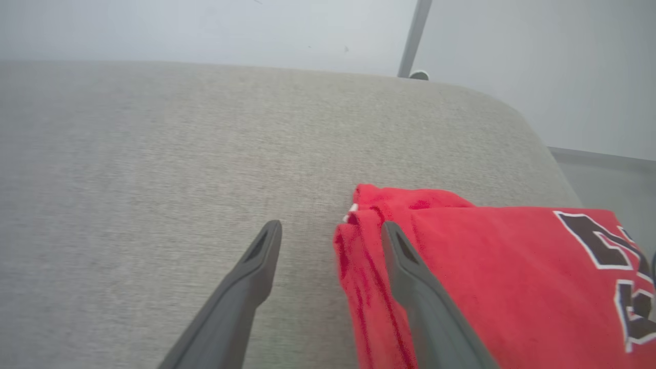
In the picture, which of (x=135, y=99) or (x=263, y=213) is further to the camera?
(x=135, y=99)

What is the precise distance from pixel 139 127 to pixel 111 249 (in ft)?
0.38

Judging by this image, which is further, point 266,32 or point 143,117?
point 266,32

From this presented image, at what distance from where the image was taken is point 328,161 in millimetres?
213

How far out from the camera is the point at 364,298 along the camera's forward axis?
0.417ft

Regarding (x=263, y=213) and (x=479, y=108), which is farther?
(x=479, y=108)

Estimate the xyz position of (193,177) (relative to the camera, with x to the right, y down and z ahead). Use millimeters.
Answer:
(-101, -4, 189)

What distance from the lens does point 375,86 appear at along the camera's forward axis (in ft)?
0.99

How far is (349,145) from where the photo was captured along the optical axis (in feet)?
0.75

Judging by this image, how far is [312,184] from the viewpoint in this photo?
19.5 centimetres

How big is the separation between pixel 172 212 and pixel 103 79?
0.21 meters

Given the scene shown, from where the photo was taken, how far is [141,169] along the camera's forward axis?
0.19 metres

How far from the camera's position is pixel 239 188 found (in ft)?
0.61

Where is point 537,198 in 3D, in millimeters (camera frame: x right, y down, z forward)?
(185, 13, 216)

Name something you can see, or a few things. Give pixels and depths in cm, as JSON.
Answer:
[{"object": "bare grey cushion", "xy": [154, 154], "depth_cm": 19.9}, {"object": "garment", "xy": [487, 266], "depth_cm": 13.8}]

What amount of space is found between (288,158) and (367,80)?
6.57 inches

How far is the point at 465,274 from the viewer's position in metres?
0.13

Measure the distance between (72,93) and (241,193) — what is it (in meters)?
0.23
